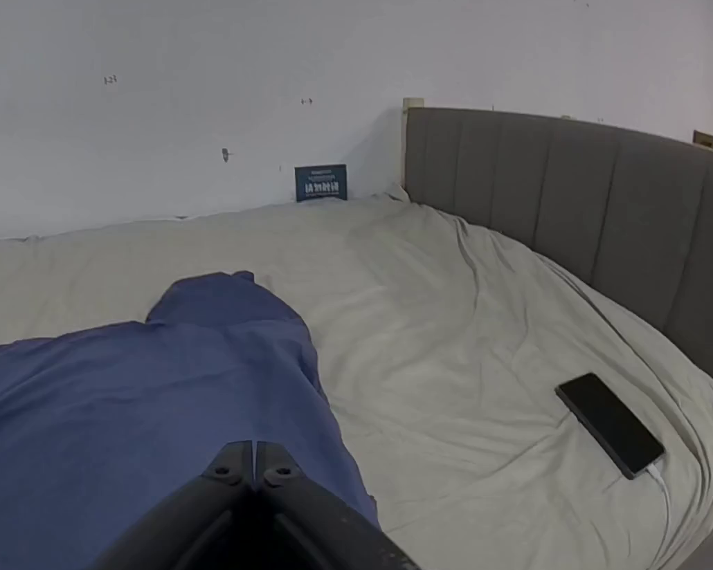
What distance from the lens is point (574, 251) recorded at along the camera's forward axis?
0.635m

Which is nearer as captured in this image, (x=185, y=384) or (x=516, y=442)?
(x=516, y=442)

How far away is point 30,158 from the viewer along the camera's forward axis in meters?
0.886

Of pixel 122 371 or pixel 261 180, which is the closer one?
pixel 122 371

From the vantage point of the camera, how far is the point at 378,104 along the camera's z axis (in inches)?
48.71

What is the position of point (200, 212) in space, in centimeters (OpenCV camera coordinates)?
(-49.4, -23.7, 117.2)

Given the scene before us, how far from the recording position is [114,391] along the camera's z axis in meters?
0.398

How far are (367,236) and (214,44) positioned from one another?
0.750 m

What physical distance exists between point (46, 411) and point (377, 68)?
1289 mm

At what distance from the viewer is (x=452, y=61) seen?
1263 mm

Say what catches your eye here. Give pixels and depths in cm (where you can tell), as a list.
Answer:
- shirt [86, 427]: 34.1 cm
- grey headboard [605, 232]: 56.5 cm
- dark phone [607, 423]

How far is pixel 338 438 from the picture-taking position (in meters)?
0.359

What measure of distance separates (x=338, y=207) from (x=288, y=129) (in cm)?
30.3

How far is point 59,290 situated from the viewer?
0.611 meters

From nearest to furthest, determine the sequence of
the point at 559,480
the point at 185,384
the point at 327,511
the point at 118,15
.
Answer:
the point at 327,511, the point at 559,480, the point at 185,384, the point at 118,15

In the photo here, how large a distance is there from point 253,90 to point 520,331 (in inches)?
39.58

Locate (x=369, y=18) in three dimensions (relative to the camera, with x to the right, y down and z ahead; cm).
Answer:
(8.9, -86.5, 110.7)

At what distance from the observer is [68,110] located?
883 mm
